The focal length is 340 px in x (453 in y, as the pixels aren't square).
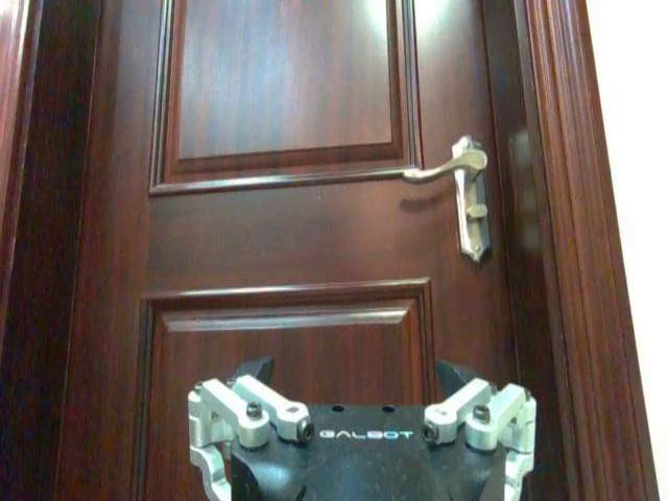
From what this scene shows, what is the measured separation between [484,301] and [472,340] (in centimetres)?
4.7

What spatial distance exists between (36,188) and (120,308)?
16.9 centimetres

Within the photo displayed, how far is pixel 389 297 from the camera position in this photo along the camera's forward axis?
0.502m

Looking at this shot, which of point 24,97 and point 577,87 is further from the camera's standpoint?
point 24,97

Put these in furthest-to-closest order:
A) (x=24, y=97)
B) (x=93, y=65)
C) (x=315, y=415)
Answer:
(x=93, y=65) > (x=24, y=97) > (x=315, y=415)

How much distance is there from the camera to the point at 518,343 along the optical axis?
0.464 meters

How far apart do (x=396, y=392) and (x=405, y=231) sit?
17.9cm

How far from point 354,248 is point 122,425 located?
400 mm

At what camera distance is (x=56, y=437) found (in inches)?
19.33

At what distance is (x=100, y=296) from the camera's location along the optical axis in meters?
0.530

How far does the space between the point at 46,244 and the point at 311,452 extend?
563 millimetres

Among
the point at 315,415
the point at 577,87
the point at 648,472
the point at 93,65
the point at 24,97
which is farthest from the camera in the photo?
the point at 93,65

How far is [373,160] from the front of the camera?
0.536 meters

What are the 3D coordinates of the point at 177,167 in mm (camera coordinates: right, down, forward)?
(-267, -108, 559)

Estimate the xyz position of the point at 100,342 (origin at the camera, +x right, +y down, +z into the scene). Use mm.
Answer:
(-370, 104, 519)

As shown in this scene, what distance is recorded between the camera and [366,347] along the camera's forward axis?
49.5cm

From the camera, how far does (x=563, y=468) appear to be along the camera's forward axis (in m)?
0.374

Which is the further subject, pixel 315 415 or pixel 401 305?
pixel 401 305

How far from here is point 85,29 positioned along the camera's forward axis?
57.6 centimetres

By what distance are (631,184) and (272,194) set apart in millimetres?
474

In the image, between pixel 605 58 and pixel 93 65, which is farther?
pixel 93 65

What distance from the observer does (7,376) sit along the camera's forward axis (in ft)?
1.421

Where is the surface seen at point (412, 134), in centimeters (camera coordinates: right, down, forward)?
(11.8, -14.3, 53.7)
